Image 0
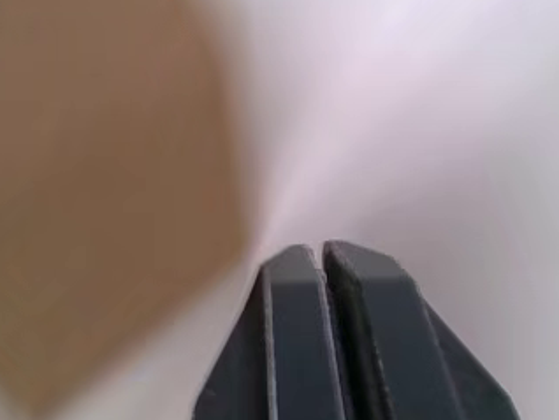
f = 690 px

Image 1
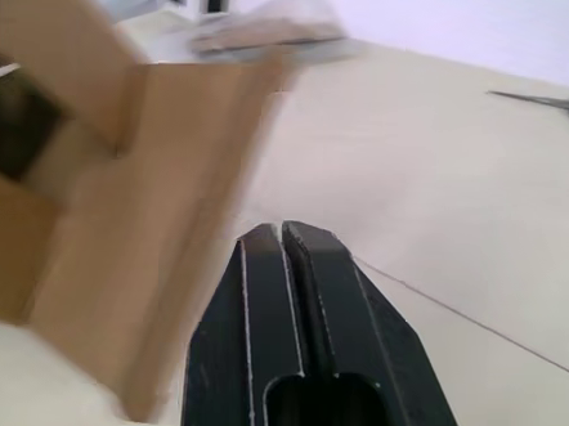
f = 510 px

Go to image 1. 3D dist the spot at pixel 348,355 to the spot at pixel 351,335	3 mm
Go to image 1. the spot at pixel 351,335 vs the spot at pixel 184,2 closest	the spot at pixel 351,335
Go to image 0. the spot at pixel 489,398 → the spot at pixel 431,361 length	7 mm
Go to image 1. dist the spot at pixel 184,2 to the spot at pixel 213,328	704 mm
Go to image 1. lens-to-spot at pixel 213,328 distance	67 mm
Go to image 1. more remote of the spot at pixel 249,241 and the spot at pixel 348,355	the spot at pixel 249,241
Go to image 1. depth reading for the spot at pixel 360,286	73 mm
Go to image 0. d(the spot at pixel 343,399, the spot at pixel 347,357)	6 mm
